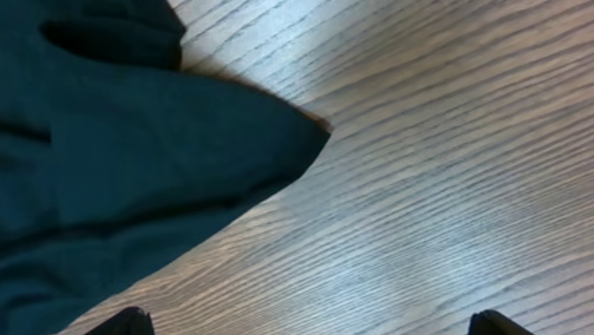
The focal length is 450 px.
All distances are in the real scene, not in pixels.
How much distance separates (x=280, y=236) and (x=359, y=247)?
0.052m

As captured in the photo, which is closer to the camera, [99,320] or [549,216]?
[549,216]

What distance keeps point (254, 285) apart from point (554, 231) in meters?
0.198

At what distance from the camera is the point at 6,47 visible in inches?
10.55

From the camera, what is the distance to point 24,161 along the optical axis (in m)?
0.295

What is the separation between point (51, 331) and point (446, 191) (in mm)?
308

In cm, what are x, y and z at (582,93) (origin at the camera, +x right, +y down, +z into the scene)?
(15.7, -4.1, 24.1)

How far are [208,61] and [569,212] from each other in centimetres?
23.4

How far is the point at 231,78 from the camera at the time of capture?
260 mm

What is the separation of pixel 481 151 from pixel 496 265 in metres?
0.080

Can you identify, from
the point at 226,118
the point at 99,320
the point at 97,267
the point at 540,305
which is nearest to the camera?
the point at 226,118

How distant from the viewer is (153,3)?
0.248 meters

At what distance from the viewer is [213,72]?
0.260m

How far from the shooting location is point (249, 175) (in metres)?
0.279

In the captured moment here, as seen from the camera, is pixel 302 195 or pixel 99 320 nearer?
pixel 302 195

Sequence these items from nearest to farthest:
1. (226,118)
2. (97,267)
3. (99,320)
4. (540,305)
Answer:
(226,118) → (540,305) → (97,267) → (99,320)

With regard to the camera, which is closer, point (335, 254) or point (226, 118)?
point (226, 118)

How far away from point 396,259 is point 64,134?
0.226 metres

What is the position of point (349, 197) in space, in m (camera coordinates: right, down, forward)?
(0.033, 0.018, 0.279)

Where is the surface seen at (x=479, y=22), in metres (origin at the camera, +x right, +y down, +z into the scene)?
(0.097, -0.077, 0.234)

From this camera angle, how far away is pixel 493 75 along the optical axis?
243mm

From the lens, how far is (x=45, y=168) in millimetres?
294

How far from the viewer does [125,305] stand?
0.332 m
